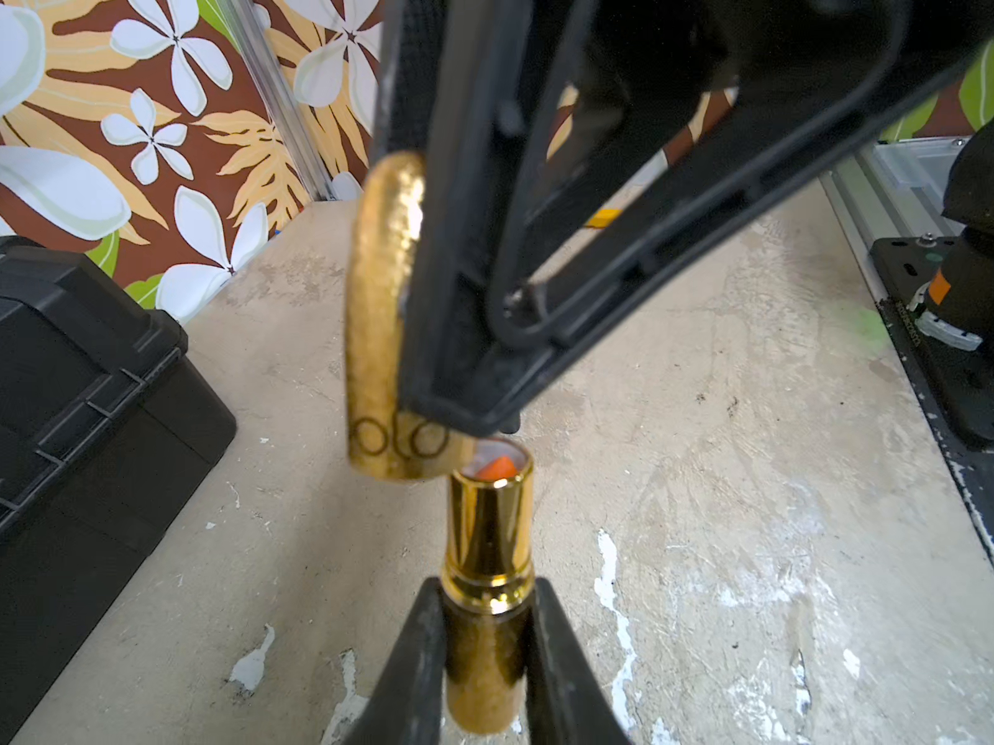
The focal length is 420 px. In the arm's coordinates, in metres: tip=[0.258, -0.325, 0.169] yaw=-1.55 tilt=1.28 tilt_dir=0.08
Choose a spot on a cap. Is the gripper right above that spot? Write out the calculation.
Cap: at (379, 310)
Going straight down, the gripper lands at: (490, 601)
Gap right in the image ≈ 0.001 m
Gap up in the image ≈ 0.008 m
Image right, in the arm's axes = (cos(yaw), sin(yaw)) = (cos(-1.55), sin(-1.55)) = (0.021, -1.000)
Image up, in the arm's axes = (-sin(yaw), cos(yaw)) = (1.000, 0.021)
Move = gap right × image right + gap up × image up = 0.001 × (0.021, -1.000) + 0.008 × (1.000, 0.021) = (0.008, -0.001) m
Goal = tip + move = (0.258, -0.325) + (0.008, -0.001) = (0.266, -0.326) m
Length of the move = √(0.008² + (-0.001)²) = 0.008 m
Lined up (within 0.02 m)? 0.008 < 0.02, so yes
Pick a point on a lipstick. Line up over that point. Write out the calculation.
Lipstick: at (489, 536)
Going straight down, the gripper lands at: (490, 601)
Gap right in the image ≈ 0.006 m
Gap up in the image ≈ 0.000 m
Image right, in the arm's axes = (cos(yaw), sin(yaw)) = (cos(-1.55), sin(-1.55)) = (0.021, -1.000)
Image up, in the arm's axes = (-sin(yaw), cos(yaw)) = (1.000, 0.021)
Move = gap right × image right + gap up × image up = 0.006 × (0.021, -1.000) + 0.000 × (1.000, 0.021) = (0.000, -0.006) m
Goal = tip + move = (0.258, -0.325) + (0.000, -0.006) = (0.258, -0.331) m
Length of the move = √(0.000² + (-0.006)²) = 0.006 m
Lined up before moving (within 0.02 m)? 0.006 < 0.02, so yes
